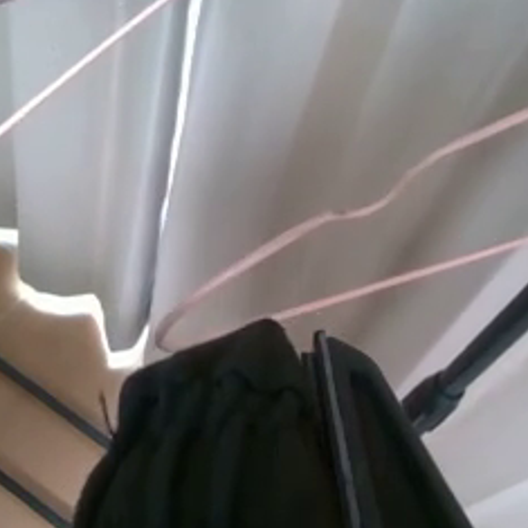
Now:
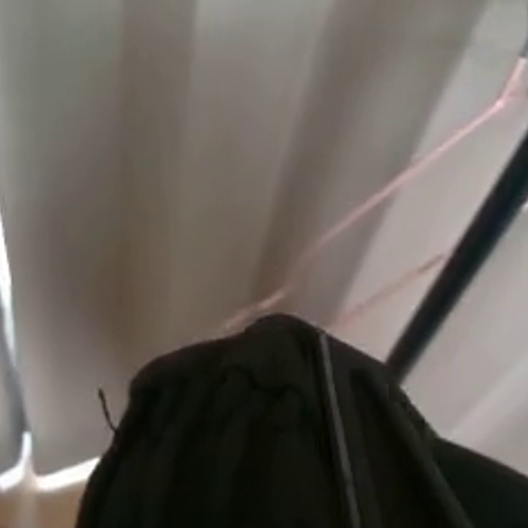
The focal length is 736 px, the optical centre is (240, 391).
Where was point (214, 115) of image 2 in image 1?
[420, 51]
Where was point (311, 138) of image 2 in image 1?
[512, 108]
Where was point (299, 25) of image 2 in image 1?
out of view
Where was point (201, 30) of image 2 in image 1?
out of view
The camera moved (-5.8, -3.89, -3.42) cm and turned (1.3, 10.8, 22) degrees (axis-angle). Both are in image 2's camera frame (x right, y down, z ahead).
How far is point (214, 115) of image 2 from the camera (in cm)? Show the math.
In image 1: (420, 51)
Lens distortion: small
With the camera's turn undone = (420, 51) rotated by (-1.3, -10.8, -22) degrees = (147, 59)
Shift in x = 147 − 214 = -67 px
Pixels from centre = 147 − 240 = -93 px
Depth = (focal length × move right − pixels from centre × move ahead) ÷ shift = (736 × (-5.8) − (-93) × (-3.42)) ÷ (-67) = (-4268.8 − 318.06) ÷ (-67) = -4586.86 ÷ (-67) = 68.5 cm
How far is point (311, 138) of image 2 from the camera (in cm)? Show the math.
In image 1: (512, 108)
Lens distortion: small
With the camera's turn undone = (512, 108) rotated by (-1.3, -10.8, -22) degrees = (250, 84)
Shift in x = 250 − 311 = -61 px
Pixels from centre = 250 − 240 = 10 px
Depth = (focal length × move right − pixels from centre × move ahead) ÷ shift = (736 × (-5.8) − 10 × (-3.42)) ÷ (-61) = (-4268.8 − (-34.2)) ÷ (-61) = -4234.6 ÷ (-61) = 69.4 cm
